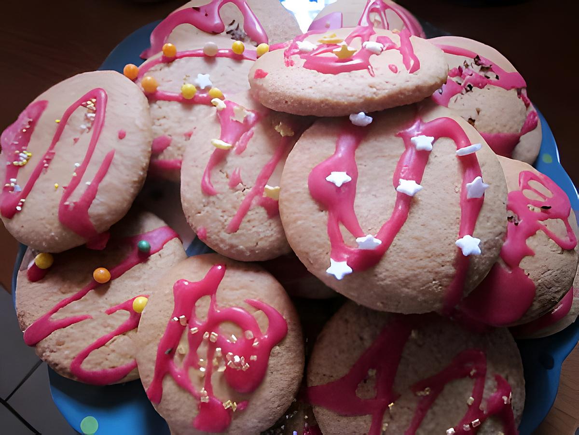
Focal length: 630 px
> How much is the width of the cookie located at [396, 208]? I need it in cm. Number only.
7.4
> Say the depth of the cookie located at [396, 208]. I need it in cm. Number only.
20.5
